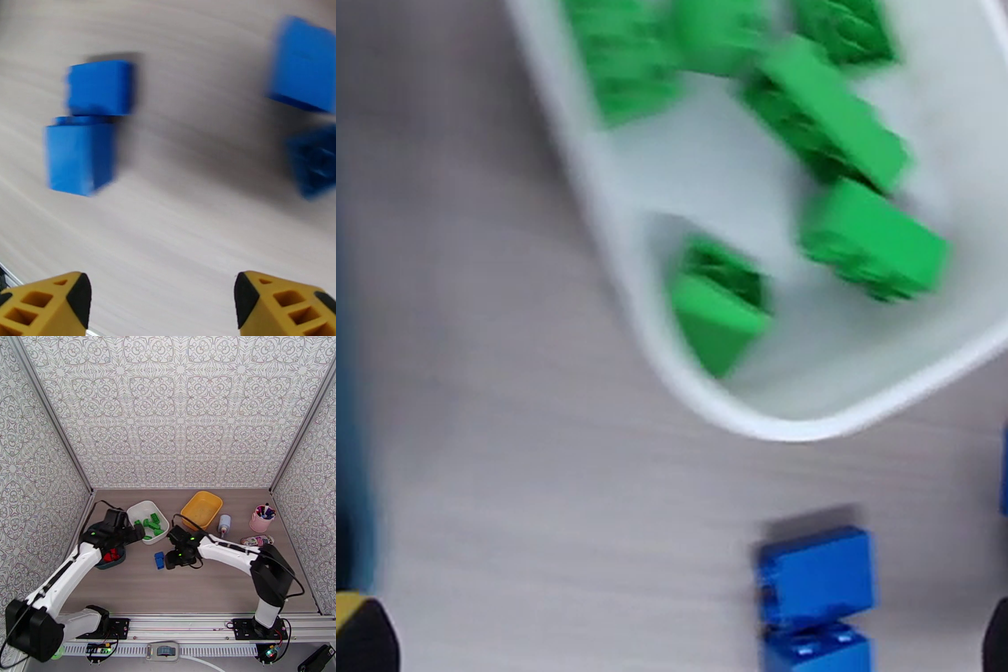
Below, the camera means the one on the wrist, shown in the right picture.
Say the depth of the spot at pixel (550, 27). Roughly is fine. Spell it out.
one hundred ninety millimetres
Say the depth of the spot at pixel (392, 178). Roughly is fine. Spell it out.
two hundred thirty-seven millimetres
Say the depth of the spot at pixel (745, 578). Roughly is fine. Spell it out.
two hundred sixty-nine millimetres
Say the depth of the white container at pixel (982, 303). Roughly is fine. Spell it out.
two hundred fifty millimetres
Say the depth of the spot at pixel (365, 653). Roughly is fine. Spell it out.
eighty-five millimetres
Say the depth of the spot at pixel (951, 499). Roughly is fine. Spell it out.
two hundred ninety-nine millimetres
In this picture, how far from the camera is the spot at pixel (801, 46)? Roughly is fine. Spell it out.
two hundred forty-four millimetres
